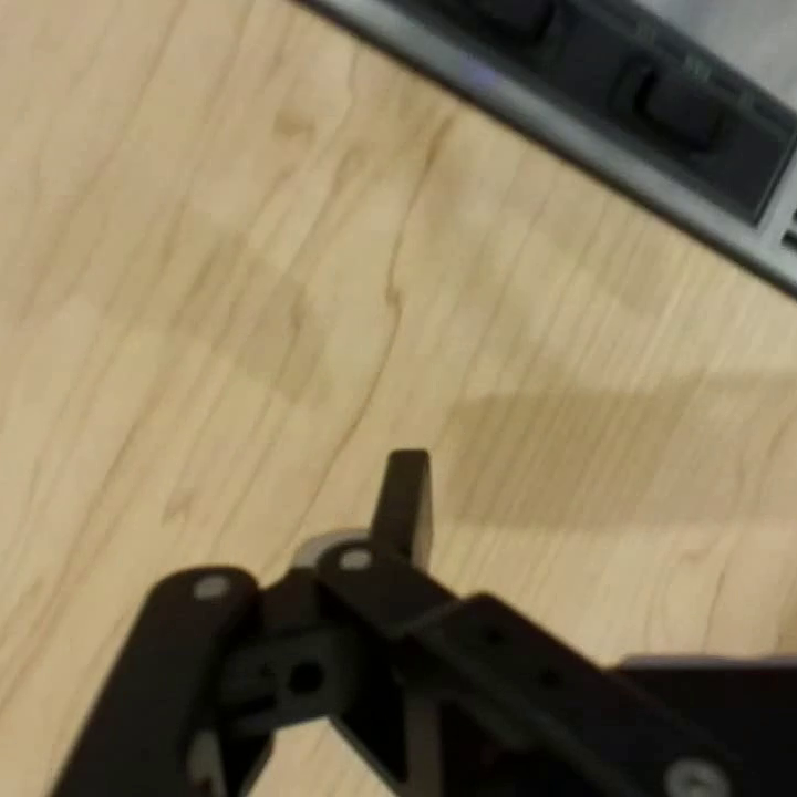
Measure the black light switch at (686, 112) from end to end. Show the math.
Real size ≈ 2.1 cm
Edges: (639, 89), (720, 129)
Apparent size = √((720 − 639)² + (129 − 89)²) = 90 px
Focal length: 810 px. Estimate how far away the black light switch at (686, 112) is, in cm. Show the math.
Distance from the camera = focal length × real size ÷ apparent size = 810 × 2.1 ÷ 90 = 18.9 cm
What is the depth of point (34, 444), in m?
0.165
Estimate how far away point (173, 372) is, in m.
0.170
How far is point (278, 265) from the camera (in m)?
0.173
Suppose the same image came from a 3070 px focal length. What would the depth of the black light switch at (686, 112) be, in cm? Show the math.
Distance from the camera = focal length × real size ÷ apparent size = 3070 × 2.1 ÷ 90 = 71.6 cm
